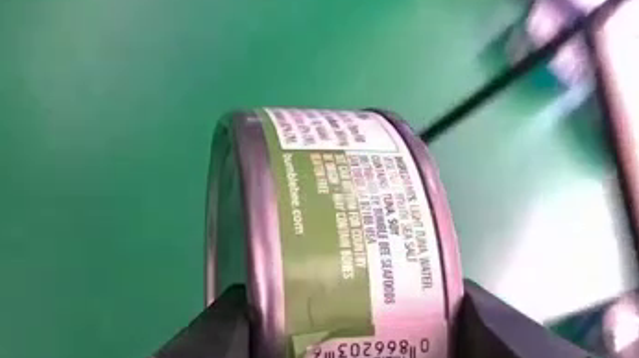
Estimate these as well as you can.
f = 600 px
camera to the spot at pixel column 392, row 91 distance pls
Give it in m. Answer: 0.424 metres or so.
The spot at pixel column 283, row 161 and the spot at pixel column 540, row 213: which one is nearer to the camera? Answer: the spot at pixel column 283, row 161
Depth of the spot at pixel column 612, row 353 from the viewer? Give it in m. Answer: It's about 0.378 metres away.
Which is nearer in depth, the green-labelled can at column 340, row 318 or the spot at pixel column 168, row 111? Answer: The green-labelled can at column 340, row 318 is nearer.
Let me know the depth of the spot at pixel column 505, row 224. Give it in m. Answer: I'd say 0.426 metres.
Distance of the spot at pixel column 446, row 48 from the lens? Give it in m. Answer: Its depth is about 0.498 metres.
